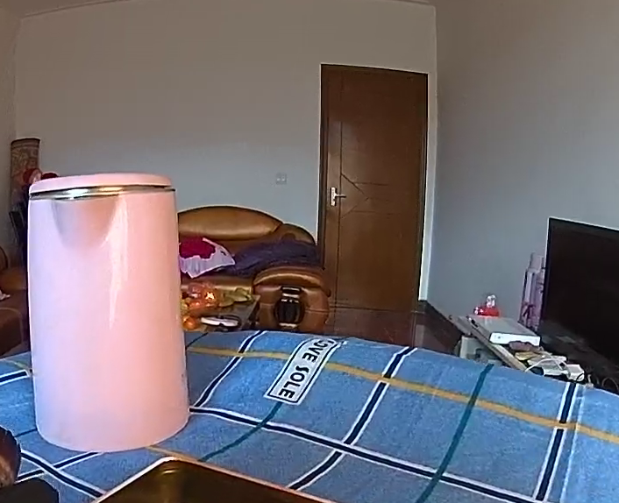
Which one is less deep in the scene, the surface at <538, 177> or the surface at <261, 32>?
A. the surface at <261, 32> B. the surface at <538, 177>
B. the surface at <538, 177>
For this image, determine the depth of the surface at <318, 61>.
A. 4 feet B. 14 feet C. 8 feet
B. 14 feet
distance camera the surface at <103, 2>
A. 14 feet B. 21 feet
A. 14 feet
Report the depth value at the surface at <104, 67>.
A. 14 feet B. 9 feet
A. 14 feet
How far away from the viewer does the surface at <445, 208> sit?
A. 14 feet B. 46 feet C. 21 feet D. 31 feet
A. 14 feet
